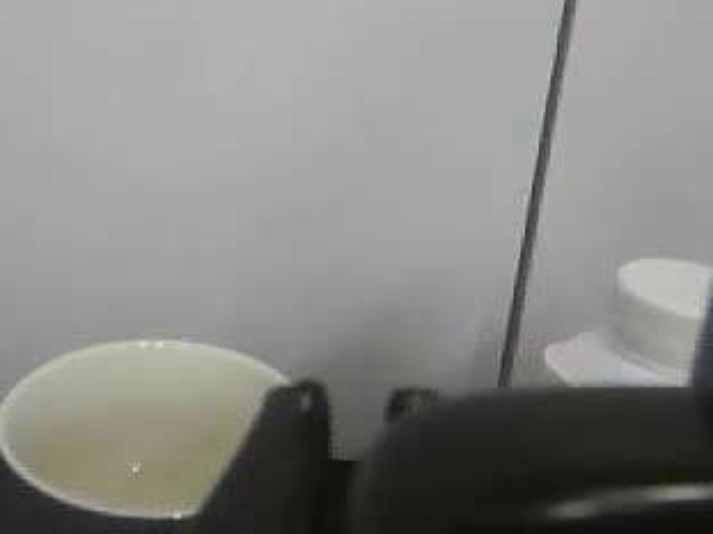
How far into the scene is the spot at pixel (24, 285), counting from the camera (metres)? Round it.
Around 0.45 m

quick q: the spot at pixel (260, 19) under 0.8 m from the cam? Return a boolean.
True

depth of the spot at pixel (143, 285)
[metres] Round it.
Around 0.45 m

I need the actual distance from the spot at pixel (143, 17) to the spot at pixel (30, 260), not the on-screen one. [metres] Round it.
Around 0.11 m

